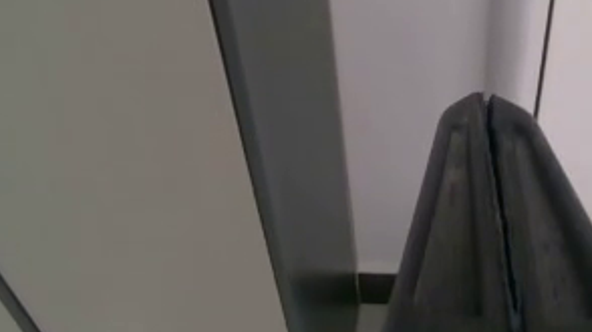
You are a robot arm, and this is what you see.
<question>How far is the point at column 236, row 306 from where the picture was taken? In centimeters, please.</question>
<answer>53.6 cm</answer>
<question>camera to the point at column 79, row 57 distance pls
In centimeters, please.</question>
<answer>38.3 cm</answer>
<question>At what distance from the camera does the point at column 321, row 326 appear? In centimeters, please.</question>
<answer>62.8 cm</answer>
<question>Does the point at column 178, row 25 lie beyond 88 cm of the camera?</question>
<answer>No</answer>
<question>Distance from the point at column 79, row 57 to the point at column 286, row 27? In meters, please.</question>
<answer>0.138 m</answer>
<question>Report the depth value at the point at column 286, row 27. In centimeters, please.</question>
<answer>46.0 cm</answer>
